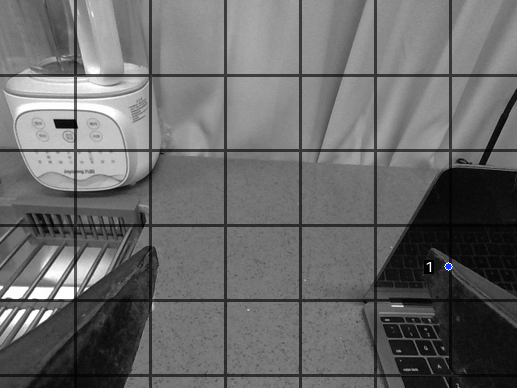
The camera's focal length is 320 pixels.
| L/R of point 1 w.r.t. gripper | Right |
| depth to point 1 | 9 centimetres |
